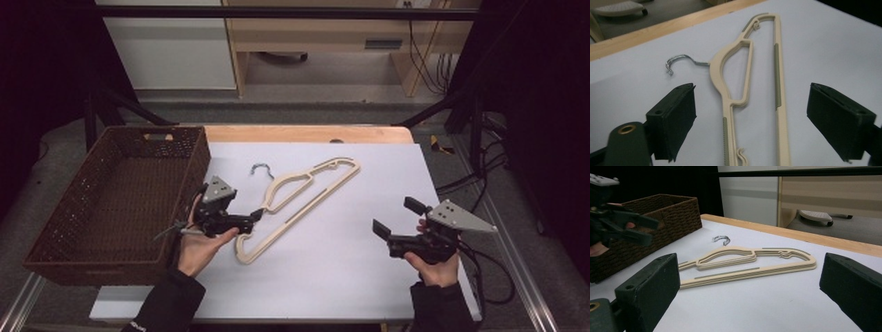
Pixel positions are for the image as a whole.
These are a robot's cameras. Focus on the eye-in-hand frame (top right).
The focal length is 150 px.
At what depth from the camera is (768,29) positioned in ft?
1.207

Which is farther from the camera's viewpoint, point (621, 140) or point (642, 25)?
point (642, 25)

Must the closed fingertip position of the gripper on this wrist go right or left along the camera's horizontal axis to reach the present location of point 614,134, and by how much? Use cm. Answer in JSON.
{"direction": "left", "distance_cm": 5.8}

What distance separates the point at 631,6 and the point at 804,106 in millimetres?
1853

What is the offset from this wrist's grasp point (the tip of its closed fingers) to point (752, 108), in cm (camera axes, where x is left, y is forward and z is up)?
(-1.5, 11.7, -3.1)

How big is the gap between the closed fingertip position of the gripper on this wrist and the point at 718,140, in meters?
0.114

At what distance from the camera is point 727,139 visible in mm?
193

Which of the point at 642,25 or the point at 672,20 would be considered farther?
the point at 642,25

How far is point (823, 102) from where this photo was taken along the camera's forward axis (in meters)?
0.082

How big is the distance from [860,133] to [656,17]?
1.866 m

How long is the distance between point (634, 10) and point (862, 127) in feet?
6.273

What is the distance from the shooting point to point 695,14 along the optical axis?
44.6 cm

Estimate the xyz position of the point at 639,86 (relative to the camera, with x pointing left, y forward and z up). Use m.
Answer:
(0.164, 0.250, -0.006)

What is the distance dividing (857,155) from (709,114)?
7.12 inches

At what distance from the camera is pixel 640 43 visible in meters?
0.354

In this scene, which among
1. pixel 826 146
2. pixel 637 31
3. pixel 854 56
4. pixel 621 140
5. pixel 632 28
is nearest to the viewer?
pixel 621 140

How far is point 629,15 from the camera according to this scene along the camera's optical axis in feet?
5.120

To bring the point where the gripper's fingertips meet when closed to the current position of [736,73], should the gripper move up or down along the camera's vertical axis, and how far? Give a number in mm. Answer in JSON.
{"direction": "up", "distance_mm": 24}

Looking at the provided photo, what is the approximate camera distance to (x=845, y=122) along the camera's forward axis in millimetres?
69

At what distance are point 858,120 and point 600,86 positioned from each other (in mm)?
336

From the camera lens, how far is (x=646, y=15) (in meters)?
1.569

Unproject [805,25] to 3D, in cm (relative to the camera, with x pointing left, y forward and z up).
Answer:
(-17.8, 38.1, 14.6)

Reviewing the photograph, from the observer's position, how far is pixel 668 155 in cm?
6.7

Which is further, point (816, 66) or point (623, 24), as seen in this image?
point (623, 24)

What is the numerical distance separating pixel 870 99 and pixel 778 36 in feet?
0.673

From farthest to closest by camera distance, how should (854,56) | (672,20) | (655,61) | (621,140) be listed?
(672,20)
(854,56)
(655,61)
(621,140)

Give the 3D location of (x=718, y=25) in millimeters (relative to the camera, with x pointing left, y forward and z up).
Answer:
(44, 371, 141)
